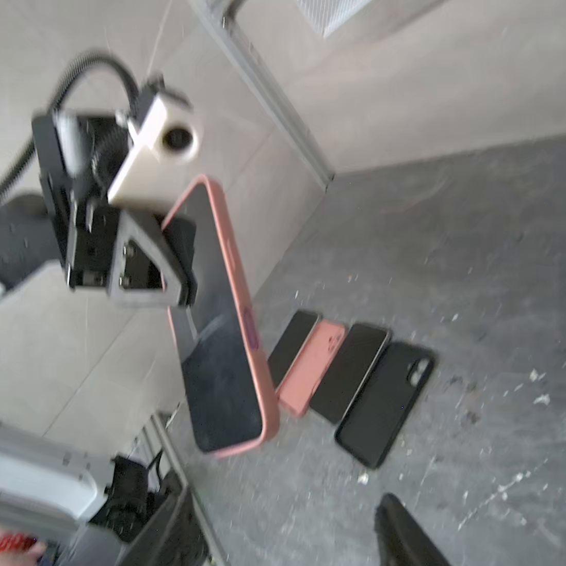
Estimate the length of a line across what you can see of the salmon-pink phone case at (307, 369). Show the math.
True size: about 15.4 cm
Endpoints: (287, 411), (332, 322)
Apparent size = sqrt((332 - 287)^2 + (411 - 322)^2) = 100 px
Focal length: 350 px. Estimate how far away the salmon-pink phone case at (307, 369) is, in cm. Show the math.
Distance = focal length * true size / apparent size = 350 * 15.4 / 100 = 53.9 cm
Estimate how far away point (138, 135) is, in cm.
23.8
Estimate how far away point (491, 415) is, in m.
0.350
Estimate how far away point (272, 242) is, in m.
0.925
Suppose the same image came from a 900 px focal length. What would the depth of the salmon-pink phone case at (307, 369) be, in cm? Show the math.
Distance = focal length * true size / apparent size = 900 * 15.4 / 100 = 138.6 cm
